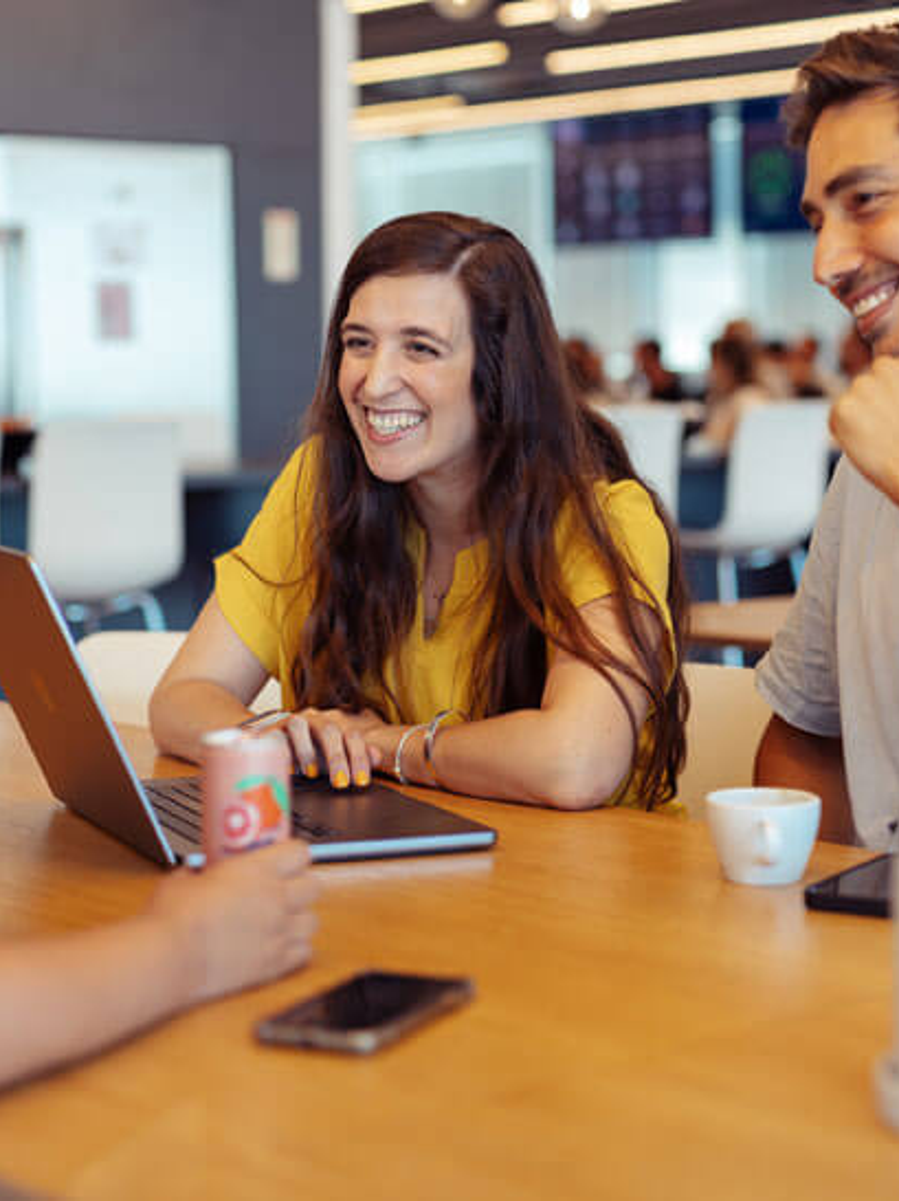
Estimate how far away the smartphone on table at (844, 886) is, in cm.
124.5
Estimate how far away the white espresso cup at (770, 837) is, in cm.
129.0
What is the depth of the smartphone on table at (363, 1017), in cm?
100.8
